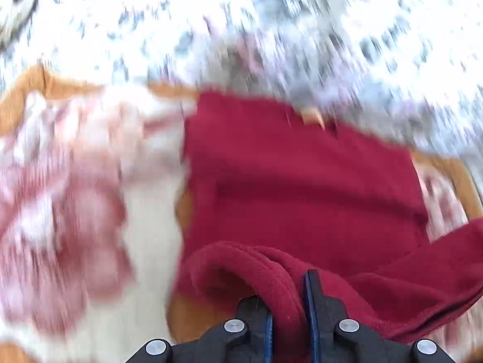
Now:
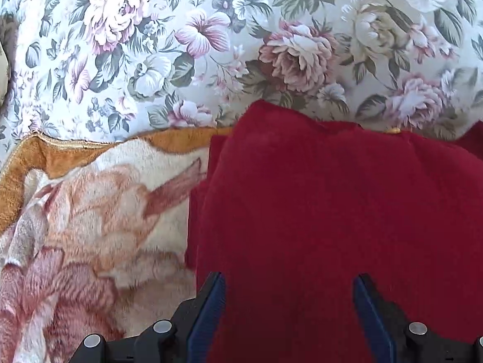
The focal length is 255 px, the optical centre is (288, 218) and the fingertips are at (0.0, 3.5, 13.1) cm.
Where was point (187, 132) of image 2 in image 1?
[173, 87]
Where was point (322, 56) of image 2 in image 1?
[277, 56]
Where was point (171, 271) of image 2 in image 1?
[166, 168]
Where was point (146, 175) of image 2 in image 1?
[143, 108]
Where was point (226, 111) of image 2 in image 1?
[204, 79]
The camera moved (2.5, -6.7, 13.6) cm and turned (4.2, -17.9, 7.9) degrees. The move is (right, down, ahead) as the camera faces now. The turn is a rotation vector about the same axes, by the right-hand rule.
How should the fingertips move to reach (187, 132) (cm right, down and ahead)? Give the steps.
In image 1: (173, 87)
Lens distortion: too large to triangulate
Depth ≈ 27.5 cm
Right of the camera ≈ -12.1 cm
Down from the camera ≈ -10.3 cm
From the fingertips = (right, down, depth) - fingertips = (-12.1, -10.3, 27.5) - (0.0, 3.5, 13.1) = (-12.1, -13.8, 14.4) cm
Would the fingertips close on that exact spot? no
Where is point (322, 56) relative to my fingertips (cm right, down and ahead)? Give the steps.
In image 1: (277, 56)
Lens distortion: too large to triangulate
Depth ≈ 22.9 cm
Right of the camera ≈ 3.6 cm
Down from the camera ≈ -17.1 cm
From the fingertips = (right, down, depth) - fingertips = (3.6, -17.1, 22.9) - (0.0, 3.5, 13.1) = (3.6, -20.6, 9.8) cm
Would the fingertips close on that exact spot? no
